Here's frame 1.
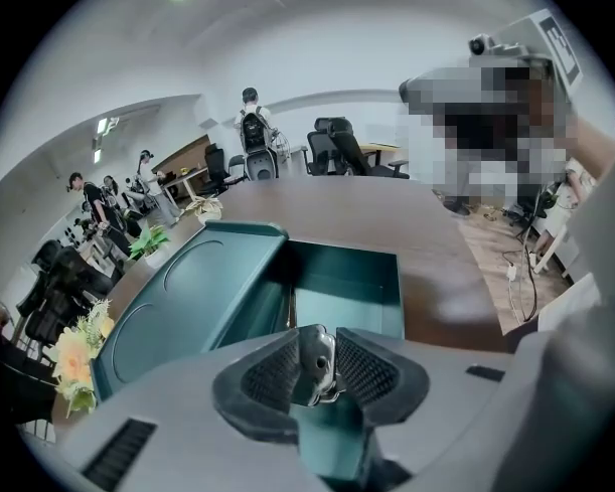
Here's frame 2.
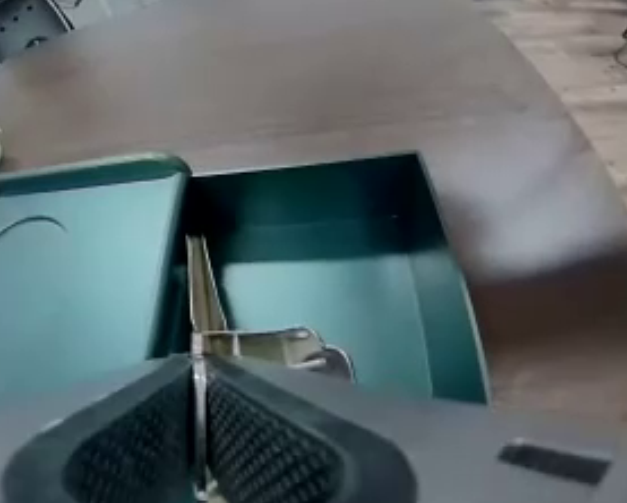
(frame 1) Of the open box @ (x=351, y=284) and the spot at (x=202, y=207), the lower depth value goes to the open box @ (x=351, y=284).
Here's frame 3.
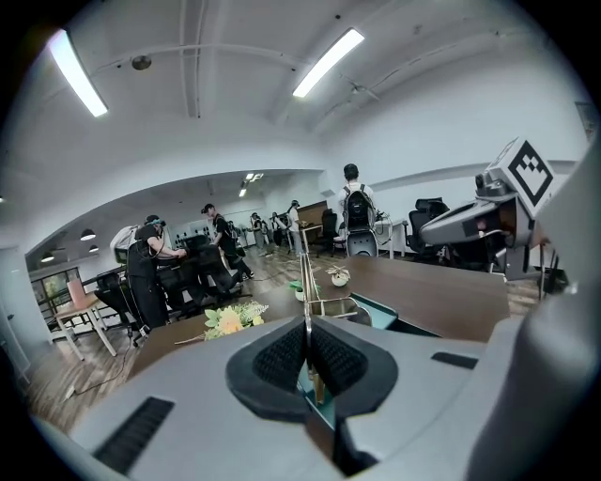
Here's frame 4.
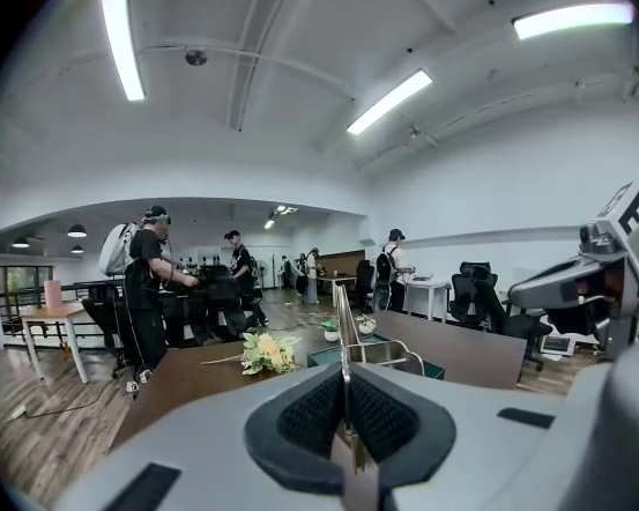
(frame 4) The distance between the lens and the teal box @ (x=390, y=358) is 10 cm.
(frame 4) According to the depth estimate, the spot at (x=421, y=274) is 273 cm from the camera.
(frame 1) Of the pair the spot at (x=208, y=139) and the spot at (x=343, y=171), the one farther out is the spot at (x=208, y=139).
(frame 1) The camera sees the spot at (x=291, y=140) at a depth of 220 cm.
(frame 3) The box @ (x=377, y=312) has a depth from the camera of 28 cm.
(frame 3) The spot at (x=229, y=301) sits 188 cm from the camera.
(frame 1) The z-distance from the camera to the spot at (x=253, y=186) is 61 cm.
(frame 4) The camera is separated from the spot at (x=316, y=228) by 543 cm.
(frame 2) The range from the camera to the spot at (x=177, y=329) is 14 cm.
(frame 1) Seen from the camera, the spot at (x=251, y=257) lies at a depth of 15 cm.
